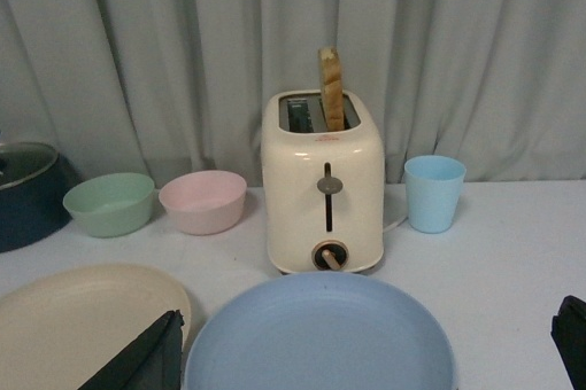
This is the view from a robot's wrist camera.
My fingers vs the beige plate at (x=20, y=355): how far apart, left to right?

Left 0.284 m

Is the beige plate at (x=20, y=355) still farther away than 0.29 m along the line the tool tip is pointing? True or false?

False

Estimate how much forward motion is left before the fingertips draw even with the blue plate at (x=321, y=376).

Around 0.196 m

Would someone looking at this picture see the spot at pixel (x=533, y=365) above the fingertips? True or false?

False

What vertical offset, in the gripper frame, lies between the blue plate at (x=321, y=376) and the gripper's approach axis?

Down 0.255 m

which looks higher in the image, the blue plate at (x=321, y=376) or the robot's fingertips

The robot's fingertips

